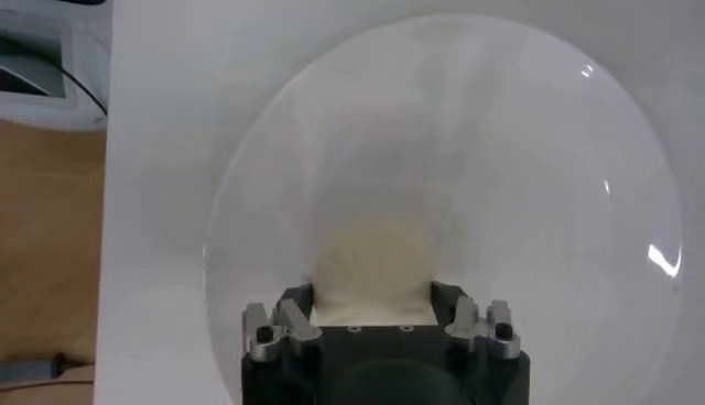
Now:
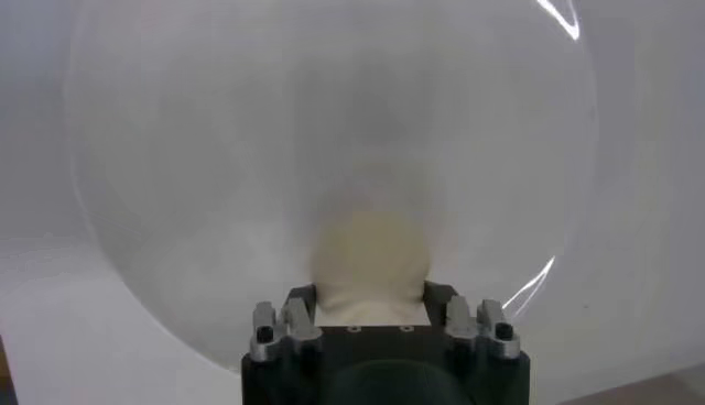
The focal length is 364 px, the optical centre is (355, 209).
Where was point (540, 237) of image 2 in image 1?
[603, 389]
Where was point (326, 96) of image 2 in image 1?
[432, 228]
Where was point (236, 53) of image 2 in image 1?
[362, 179]
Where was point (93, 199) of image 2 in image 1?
[211, 292]
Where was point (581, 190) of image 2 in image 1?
[653, 353]
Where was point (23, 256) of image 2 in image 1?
[133, 323]
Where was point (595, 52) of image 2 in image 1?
[687, 221]
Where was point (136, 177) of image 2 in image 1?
[251, 276]
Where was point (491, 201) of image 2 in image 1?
[563, 348]
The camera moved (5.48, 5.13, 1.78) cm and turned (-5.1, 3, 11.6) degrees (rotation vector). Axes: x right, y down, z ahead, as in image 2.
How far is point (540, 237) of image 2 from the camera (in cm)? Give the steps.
In image 1: (603, 389)
Lens distortion: small
Corrected for the turn = (603, 389) rotated by (5.1, -3, -11.6) degrees = (594, 298)
Parallax in y = 298 - 237 = 61 px
Pixels from centre = 298 - 209 = 89 px
Depth = (focal length · move down - pixels from centre · move ahead) / parallax = (364 · 5.13 - 89 · 1.78) / 61 = (1867.32 - 158.42) / 61 = 1708.9 / 61 = 28.0 cm
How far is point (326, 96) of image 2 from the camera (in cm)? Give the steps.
In image 1: (432, 228)
Lens distortion: small
Corrected for the turn = (432, 228) rotated by (5.1, -3, -11.6) degrees = (411, 182)
Parallax in y = 182 - 96 = 86 px
Pixels from centre = 182 - 209 = -27 px
Depth = (focal length · move down - pixels from centre · move ahead) / parallax = (364 · 5.13 - (-27) · 1.78) / 86 = (1867.32 - (-48.06)) / 86 = 1915.38 / 86 = 22.3 cm
